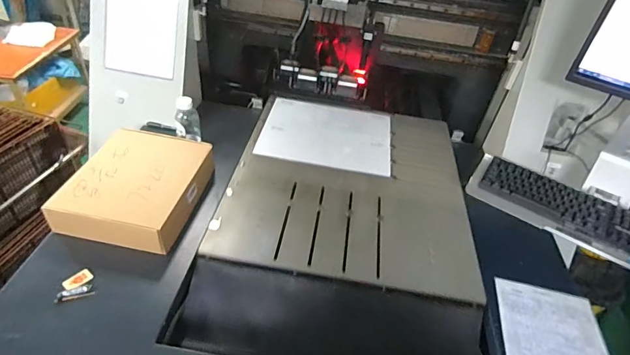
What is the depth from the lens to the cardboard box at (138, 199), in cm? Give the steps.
Edge pixels: (49, 198), (185, 225)
True size across the line of sight ≈ 34.3 cm
Size in the image = √((185 - 49)² + (225 - 198)²) = 139 px
Focal length ≈ 390 px
Depth = focal length × true size / size in the image = 390 × 34.3 / 139 = 96.2 cm
